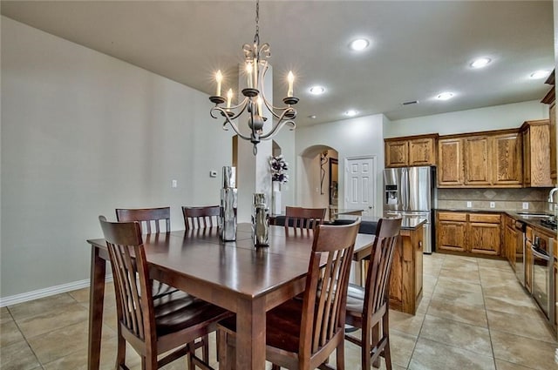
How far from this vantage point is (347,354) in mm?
1854

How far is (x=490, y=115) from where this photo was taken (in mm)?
4984

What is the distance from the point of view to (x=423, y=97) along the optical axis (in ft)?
14.8

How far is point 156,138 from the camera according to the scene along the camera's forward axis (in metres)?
3.66

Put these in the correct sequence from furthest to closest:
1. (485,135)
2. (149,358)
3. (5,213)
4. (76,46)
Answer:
(485,135), (76,46), (5,213), (149,358)

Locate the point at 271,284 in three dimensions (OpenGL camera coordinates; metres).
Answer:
(-0.03, -0.34, -0.91)

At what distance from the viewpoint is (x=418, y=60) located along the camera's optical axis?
3236 mm

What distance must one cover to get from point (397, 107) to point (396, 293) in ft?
12.2

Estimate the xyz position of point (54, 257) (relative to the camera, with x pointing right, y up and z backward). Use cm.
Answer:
(-238, -77, -281)

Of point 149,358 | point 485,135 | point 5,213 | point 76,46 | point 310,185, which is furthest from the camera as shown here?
point 310,185

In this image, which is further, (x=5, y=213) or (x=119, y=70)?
(x=119, y=70)

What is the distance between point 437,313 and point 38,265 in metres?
3.96

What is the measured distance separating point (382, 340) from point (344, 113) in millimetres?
4712

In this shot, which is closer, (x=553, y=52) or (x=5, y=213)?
(x=5, y=213)

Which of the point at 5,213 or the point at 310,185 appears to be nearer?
the point at 5,213

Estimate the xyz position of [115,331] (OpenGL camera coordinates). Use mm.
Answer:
(-1316, -1179, -2131)

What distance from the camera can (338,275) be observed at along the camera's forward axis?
115cm

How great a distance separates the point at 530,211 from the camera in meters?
4.63

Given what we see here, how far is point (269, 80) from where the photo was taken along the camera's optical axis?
3.41 metres

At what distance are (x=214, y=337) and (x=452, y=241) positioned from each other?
14.9 feet

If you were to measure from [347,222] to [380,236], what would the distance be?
4.51 feet

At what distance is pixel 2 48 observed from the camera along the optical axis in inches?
98.9

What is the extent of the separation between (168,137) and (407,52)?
10.7 ft
